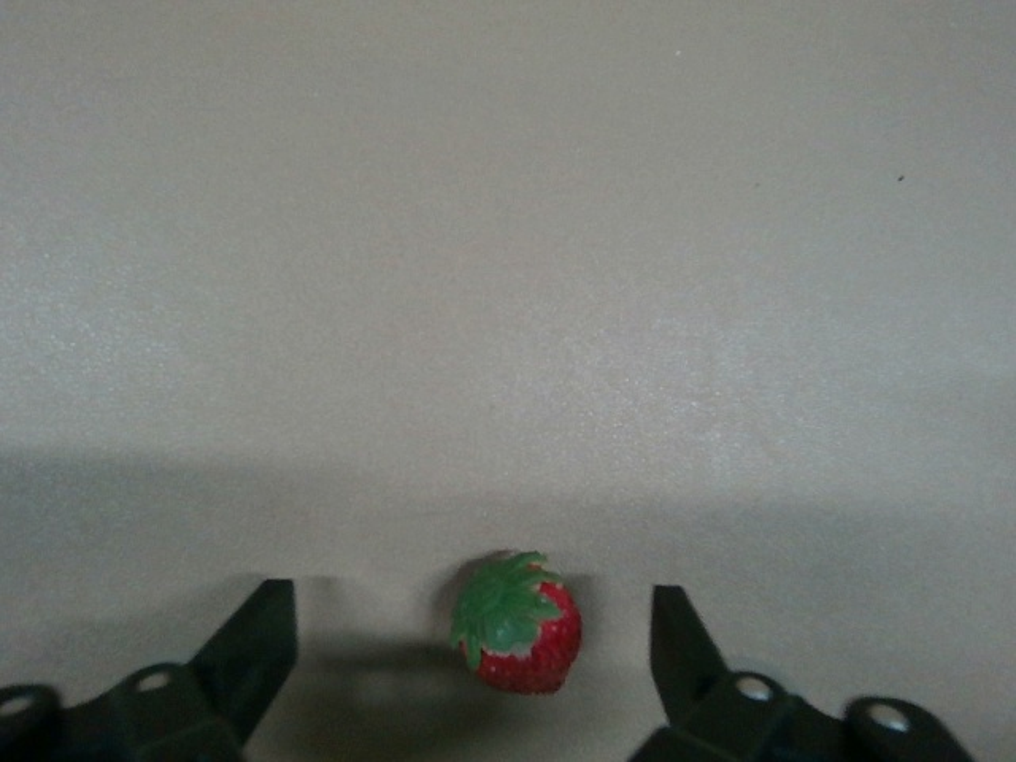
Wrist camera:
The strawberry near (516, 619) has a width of 30 mm.
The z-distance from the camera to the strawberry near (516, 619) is 140 mm.
